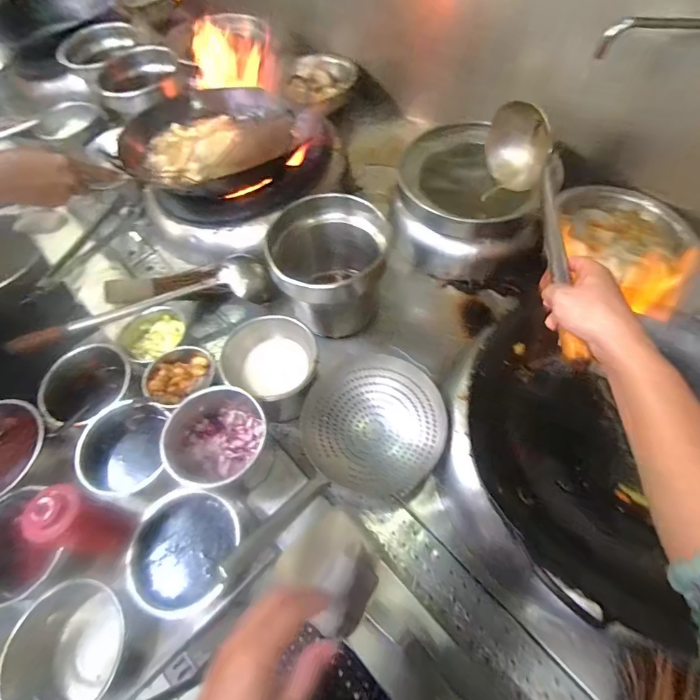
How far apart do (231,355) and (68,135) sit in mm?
906

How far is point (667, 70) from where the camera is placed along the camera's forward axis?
2.353 feet

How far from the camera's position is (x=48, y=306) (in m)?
1.327

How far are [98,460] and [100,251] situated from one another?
0.534 meters

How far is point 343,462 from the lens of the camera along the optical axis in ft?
2.200

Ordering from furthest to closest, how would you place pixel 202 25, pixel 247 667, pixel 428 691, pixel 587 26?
pixel 202 25 > pixel 587 26 > pixel 428 691 > pixel 247 667

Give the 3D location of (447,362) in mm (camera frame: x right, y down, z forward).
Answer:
(195, 25, 800)

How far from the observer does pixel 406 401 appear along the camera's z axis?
2.307 ft

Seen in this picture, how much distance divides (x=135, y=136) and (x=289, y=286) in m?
0.620

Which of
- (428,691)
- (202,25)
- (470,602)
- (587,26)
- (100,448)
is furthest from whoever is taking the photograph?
(202,25)

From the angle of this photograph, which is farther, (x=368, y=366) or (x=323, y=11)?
(x=323, y=11)

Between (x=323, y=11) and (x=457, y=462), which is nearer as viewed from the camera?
(x=457, y=462)

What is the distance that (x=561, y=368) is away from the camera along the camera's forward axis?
642 mm

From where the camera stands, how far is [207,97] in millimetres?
994

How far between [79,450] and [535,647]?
2.424 feet

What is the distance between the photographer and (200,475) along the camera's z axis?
63.4 centimetres

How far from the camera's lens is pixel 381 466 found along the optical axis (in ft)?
2.227

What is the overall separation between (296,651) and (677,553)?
0.311m

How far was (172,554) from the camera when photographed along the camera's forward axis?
578 millimetres

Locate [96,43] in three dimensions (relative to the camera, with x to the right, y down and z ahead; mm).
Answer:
(-733, -887, 1153)

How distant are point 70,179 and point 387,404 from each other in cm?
65.3

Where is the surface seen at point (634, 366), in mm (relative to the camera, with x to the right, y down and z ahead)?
(256, 14, 360)

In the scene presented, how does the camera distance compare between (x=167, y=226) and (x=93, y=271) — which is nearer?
(x=93, y=271)
